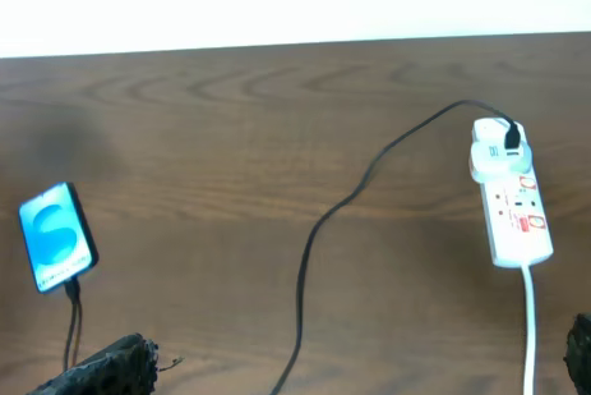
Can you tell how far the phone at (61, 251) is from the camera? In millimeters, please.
536 mm
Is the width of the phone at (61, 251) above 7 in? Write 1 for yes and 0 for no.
0
